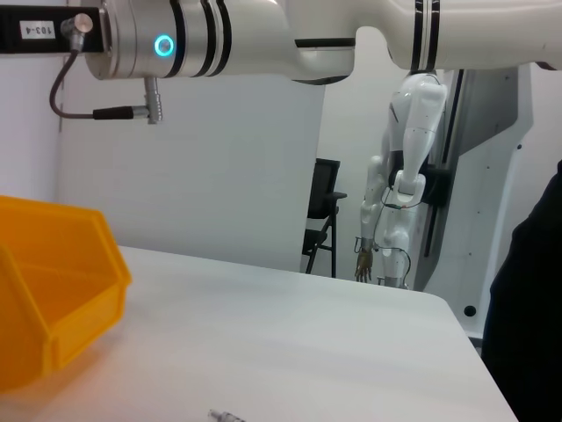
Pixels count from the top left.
Of the spot at pixel <519, 193> and the spot at pixel <443, 381>, which sits deeper in the scene?
Answer: the spot at pixel <519, 193>
The spot at pixel <299, 301> is how far from the camera?
Answer: 683 mm
What distance is there between the spot at pixel <471, 397> and the spot at pixel <519, 193>?
Answer: 2493 mm
